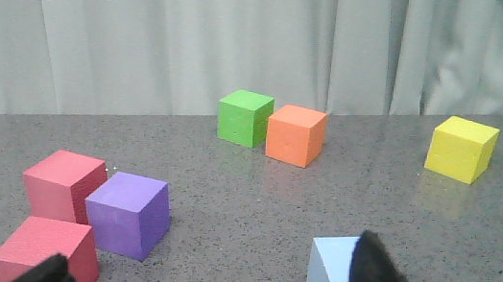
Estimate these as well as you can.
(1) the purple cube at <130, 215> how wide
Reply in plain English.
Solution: The purple cube at <130, 215>: about 3.7 in.
